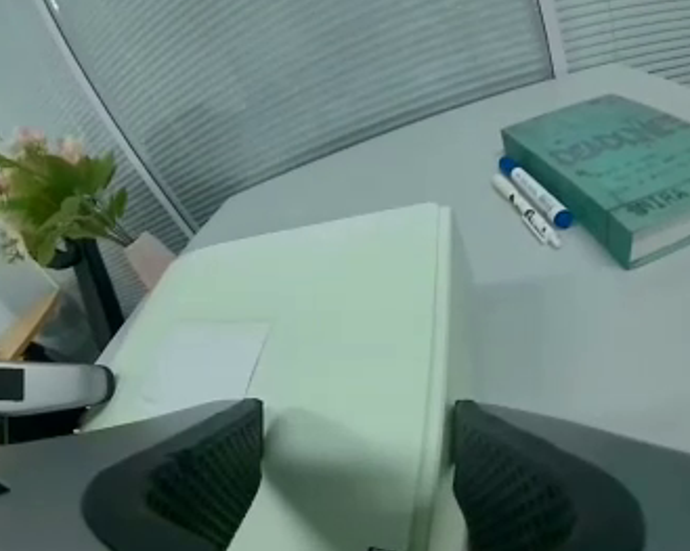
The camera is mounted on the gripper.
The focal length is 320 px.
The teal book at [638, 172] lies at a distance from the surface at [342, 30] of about 628mm.
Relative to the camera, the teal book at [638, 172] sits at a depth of 200mm.
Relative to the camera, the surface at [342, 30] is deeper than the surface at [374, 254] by 434mm.
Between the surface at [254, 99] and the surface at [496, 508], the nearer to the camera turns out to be the surface at [496, 508].
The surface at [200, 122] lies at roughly 750mm from the camera.
